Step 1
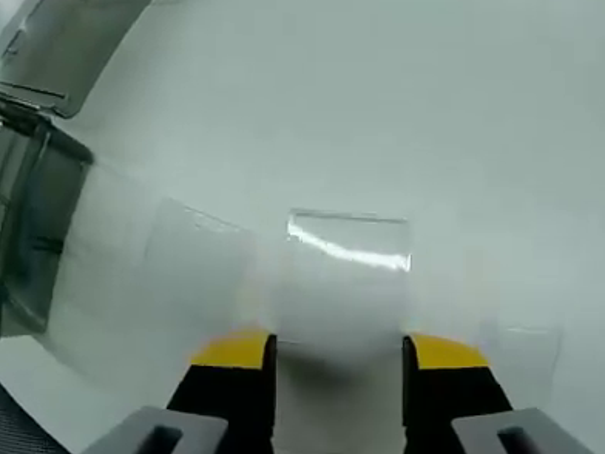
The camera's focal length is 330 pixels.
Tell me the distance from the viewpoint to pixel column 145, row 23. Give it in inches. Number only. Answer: 6.5
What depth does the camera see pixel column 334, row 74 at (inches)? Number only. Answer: 5.7
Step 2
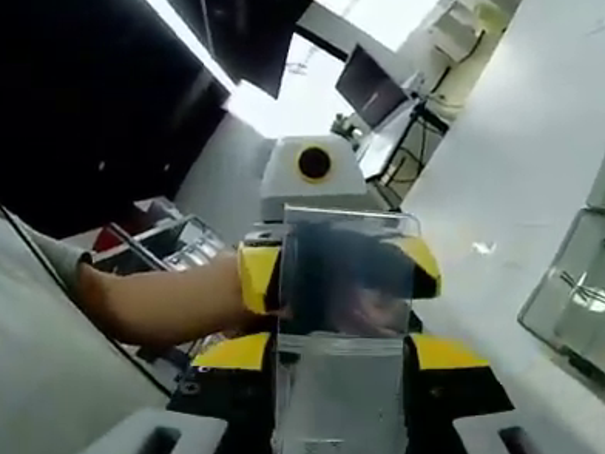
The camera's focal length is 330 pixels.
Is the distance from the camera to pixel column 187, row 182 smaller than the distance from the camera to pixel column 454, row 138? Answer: No.
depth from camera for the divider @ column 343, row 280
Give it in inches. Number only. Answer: 4.3
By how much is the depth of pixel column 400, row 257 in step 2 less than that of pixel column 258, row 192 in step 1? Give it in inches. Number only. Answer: 1.1
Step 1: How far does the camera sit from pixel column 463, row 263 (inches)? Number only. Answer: 5.0
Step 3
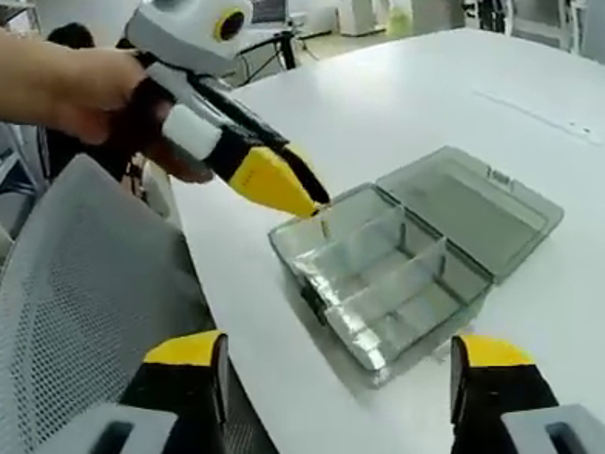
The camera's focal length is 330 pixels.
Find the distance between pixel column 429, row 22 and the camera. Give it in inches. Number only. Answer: 126.6
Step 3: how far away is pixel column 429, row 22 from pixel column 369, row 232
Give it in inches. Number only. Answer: 163.1
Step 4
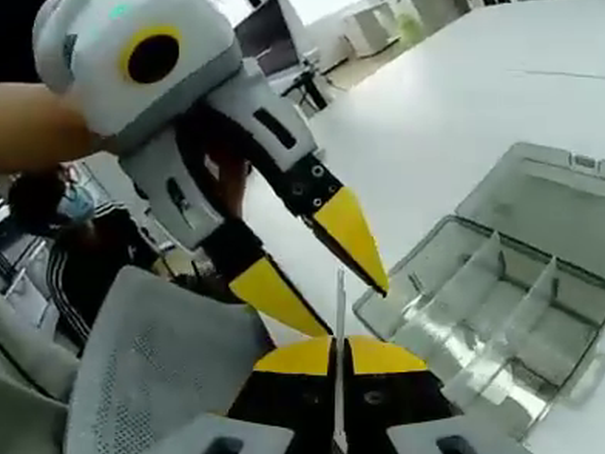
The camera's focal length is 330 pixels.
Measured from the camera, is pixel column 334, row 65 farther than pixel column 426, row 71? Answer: Yes.
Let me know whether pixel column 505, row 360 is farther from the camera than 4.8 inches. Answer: Yes.
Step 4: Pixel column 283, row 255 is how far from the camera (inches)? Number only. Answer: 17.5
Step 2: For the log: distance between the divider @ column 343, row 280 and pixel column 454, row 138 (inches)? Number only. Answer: 30.1
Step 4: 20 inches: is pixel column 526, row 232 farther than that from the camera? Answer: No.
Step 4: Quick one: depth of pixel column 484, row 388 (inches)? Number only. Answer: 7.1
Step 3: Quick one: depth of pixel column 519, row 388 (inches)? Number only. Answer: 2.6
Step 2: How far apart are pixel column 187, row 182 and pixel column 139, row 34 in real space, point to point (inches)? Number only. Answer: 98.9
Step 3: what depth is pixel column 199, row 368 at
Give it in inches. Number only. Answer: 3.4
